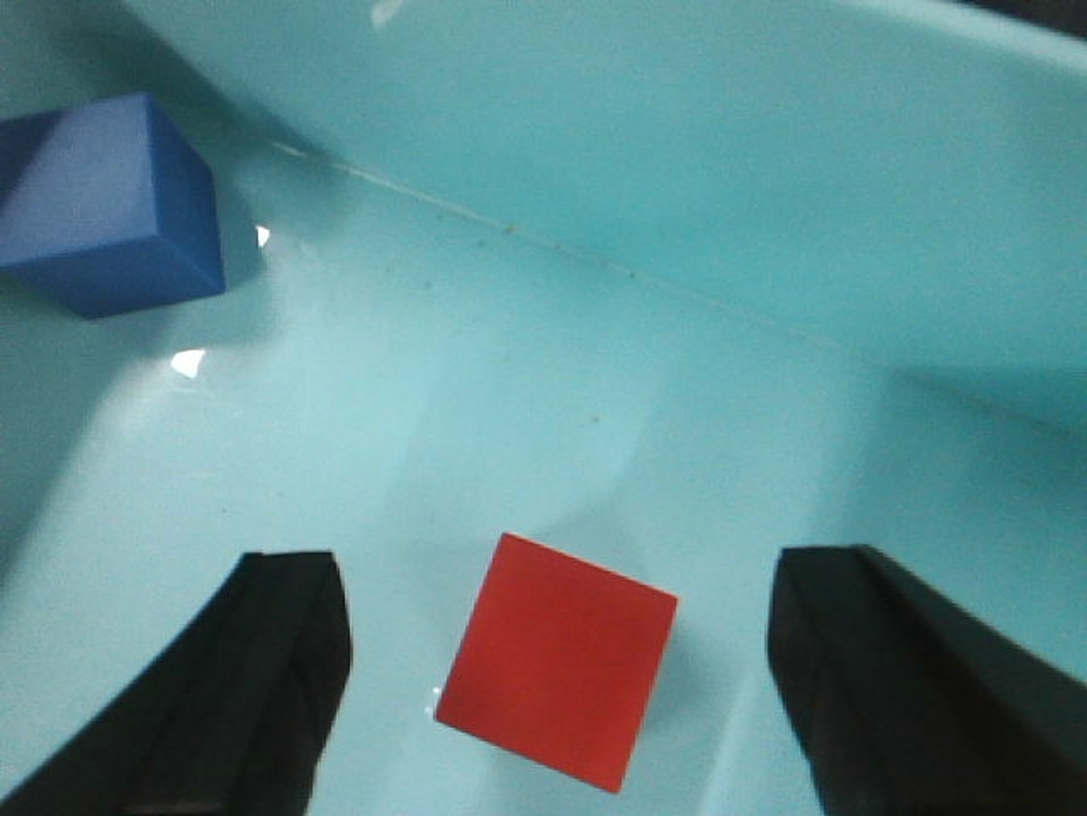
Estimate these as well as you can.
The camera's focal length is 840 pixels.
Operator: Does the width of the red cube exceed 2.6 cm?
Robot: yes
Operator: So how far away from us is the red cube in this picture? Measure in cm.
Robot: Measured from the camera, the red cube is 16.1 cm away.
